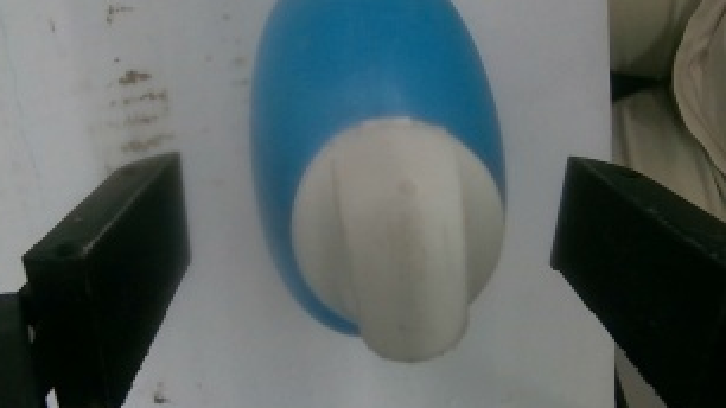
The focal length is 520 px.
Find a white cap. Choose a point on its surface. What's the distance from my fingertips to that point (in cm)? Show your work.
Where the fingertips would meet: pixel (364, 202), depth ≈ 11.4 cm
White cap: pixel (399, 221), depth ≈ 7.0 cm
Ahead = object depth − fingertip depth = 7.0 − 11.4 = -4.4 cm
Right of the fingertips ≈ 0.1 cm
Down from the fingertips ≈ 0.0 cm
Distance = √(ahead² + right² + down²) = √((-4.4)² + 0.1² + 0.0²) = 4.4 cm
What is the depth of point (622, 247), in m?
0.083
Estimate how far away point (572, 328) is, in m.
0.281
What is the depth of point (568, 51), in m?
0.255
